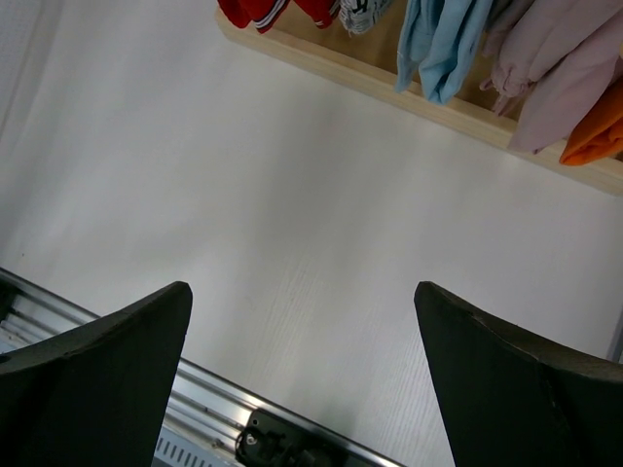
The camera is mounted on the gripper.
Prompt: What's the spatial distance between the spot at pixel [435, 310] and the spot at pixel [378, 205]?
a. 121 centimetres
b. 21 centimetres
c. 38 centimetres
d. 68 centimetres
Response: c.

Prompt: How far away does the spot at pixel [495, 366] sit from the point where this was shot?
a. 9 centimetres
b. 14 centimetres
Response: a.

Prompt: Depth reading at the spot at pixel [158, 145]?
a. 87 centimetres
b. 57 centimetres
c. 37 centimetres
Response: b.

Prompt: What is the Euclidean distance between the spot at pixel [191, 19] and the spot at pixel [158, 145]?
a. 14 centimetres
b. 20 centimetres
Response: b.

